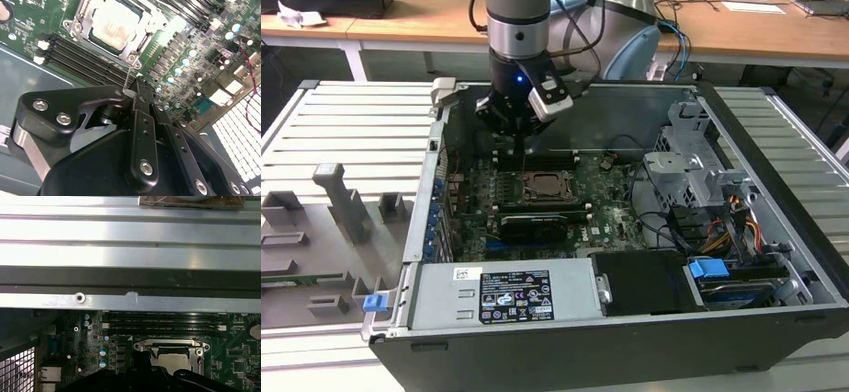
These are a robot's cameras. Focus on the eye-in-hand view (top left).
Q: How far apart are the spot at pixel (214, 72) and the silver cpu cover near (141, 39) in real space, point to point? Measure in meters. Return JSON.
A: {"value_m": 0.105}
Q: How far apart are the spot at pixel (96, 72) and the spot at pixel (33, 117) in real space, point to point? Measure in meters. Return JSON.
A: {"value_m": 0.151}
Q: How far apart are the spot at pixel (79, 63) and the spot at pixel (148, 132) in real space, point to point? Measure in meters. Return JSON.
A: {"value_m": 0.153}
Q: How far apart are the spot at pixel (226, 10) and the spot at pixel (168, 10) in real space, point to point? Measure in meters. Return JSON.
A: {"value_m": 0.055}
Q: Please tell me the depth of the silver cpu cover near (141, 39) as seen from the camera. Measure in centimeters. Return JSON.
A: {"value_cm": 18.2}
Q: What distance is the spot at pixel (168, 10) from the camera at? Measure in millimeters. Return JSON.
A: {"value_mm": 170}
